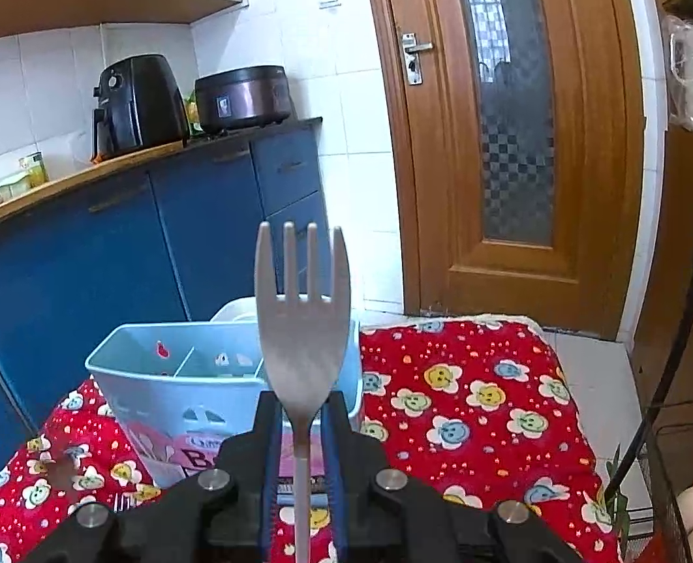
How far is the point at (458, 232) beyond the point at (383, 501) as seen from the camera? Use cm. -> 131.0
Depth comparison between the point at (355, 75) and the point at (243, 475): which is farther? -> point at (355, 75)
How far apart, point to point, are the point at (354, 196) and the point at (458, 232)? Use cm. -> 40.7
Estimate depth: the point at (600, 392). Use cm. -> 106.7
